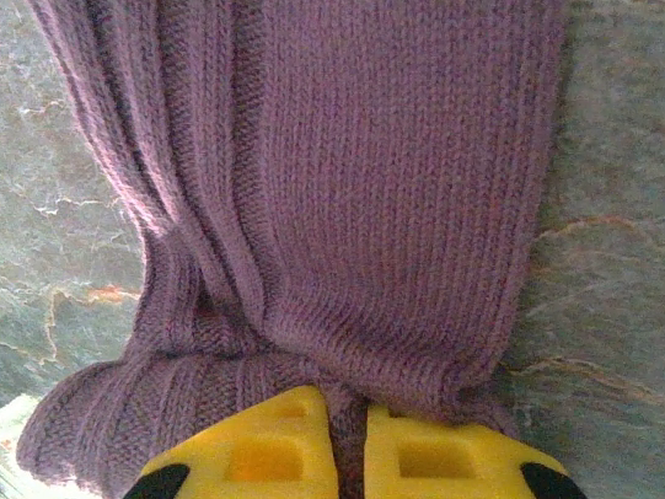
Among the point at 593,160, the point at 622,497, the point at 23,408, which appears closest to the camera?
the point at 593,160

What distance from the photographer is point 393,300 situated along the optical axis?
0.08m

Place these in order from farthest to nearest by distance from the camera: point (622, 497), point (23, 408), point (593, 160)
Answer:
point (23, 408), point (622, 497), point (593, 160)

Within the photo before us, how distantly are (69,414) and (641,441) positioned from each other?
10.4cm

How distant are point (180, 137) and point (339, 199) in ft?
0.11

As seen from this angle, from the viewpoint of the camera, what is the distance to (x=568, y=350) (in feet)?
0.26

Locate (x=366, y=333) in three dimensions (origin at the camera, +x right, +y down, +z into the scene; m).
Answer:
(0.006, 0.015, 0.085)

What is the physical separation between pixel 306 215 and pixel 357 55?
29mm

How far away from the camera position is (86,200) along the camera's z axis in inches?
5.33

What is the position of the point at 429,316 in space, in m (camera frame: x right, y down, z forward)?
(0.016, 0.011, 0.081)

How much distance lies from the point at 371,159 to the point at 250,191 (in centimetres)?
2.6

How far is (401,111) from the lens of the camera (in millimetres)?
71

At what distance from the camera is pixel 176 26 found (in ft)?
0.27

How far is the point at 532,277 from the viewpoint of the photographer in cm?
7.6

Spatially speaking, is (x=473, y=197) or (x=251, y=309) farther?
(x=251, y=309)

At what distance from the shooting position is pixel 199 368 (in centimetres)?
9.7

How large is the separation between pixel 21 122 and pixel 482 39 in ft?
0.43

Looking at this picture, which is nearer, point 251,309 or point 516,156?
point 516,156

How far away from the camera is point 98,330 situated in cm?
16.6

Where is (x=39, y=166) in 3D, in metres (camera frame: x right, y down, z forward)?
(-0.085, -0.024, 0.141)

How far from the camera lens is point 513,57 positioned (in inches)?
2.44

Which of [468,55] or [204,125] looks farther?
[204,125]
